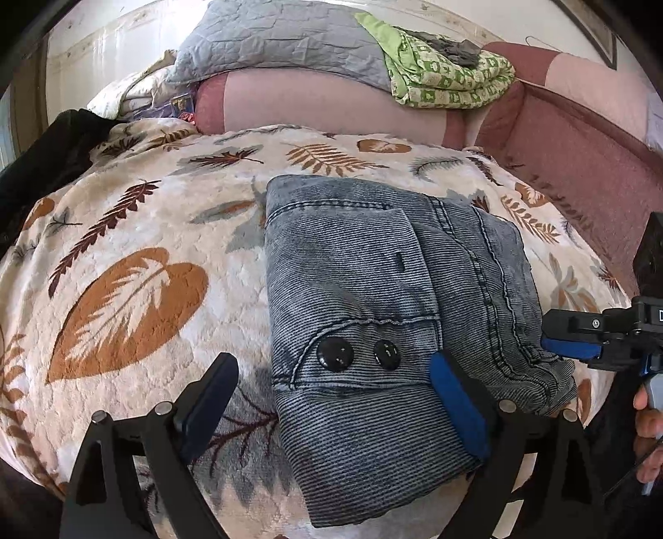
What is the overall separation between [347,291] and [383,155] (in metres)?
0.405

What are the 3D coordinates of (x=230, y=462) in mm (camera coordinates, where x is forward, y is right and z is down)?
(93, -48, 84)

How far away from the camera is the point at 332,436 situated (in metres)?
0.077

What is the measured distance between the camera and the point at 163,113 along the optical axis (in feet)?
1.491

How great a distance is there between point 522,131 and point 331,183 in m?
0.857

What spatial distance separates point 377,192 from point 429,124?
0.618m

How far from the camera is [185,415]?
0.206 ft

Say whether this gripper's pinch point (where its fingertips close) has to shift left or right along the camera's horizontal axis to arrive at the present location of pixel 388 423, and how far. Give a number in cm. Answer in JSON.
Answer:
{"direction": "right", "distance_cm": 2.1}

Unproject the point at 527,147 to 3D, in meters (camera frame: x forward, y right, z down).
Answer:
(0.537, 0.628, -0.438)

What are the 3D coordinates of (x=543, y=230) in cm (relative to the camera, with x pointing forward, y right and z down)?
(32.6, 38.0, -9.6)

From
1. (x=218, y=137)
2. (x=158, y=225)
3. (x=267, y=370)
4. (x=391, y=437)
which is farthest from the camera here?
(x=218, y=137)

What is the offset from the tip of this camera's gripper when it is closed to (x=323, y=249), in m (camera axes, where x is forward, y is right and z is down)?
(0.000, -0.004, -0.053)

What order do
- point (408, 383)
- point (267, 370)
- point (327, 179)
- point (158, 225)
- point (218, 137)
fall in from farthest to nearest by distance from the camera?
point (218, 137)
point (158, 225)
point (327, 179)
point (267, 370)
point (408, 383)

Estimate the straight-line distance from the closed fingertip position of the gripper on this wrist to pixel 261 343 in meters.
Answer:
0.040

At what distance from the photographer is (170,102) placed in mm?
440

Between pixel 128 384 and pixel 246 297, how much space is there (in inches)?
3.83

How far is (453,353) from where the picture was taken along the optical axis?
11.7 cm

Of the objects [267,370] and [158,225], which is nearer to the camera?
[267,370]

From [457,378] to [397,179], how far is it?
0.327 metres

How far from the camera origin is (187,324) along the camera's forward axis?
13.9cm

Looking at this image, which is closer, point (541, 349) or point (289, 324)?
point (289, 324)

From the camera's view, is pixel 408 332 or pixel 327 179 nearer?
pixel 408 332

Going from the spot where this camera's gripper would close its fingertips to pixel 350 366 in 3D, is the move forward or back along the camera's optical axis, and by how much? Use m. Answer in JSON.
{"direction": "back", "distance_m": 0.034}

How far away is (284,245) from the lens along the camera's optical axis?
13.4 centimetres

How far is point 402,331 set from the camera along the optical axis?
113 millimetres

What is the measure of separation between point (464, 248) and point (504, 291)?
0.137 feet

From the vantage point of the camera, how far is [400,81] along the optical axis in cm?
46.2
